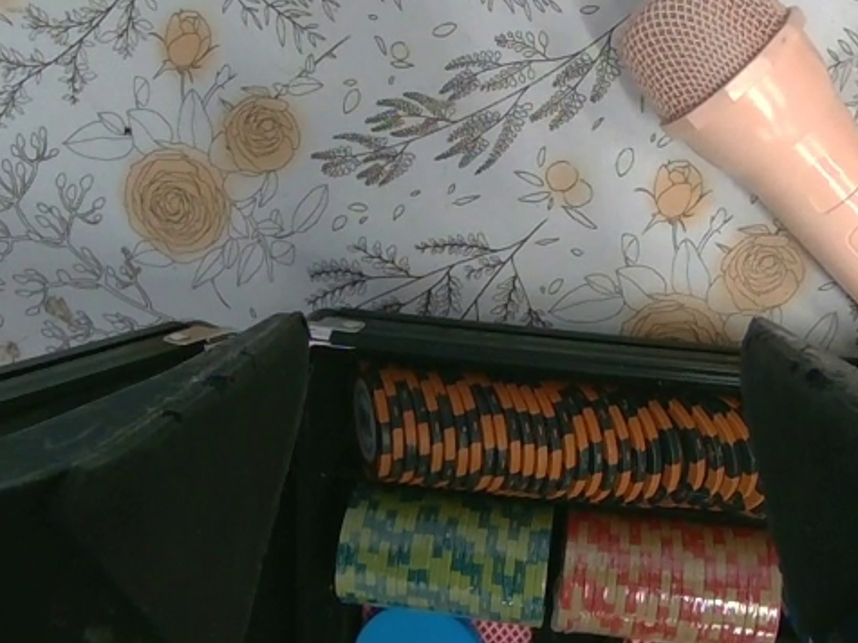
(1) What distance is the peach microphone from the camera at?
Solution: Roughly 20.3 cm
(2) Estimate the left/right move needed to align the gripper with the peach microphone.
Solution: 5.0 cm right
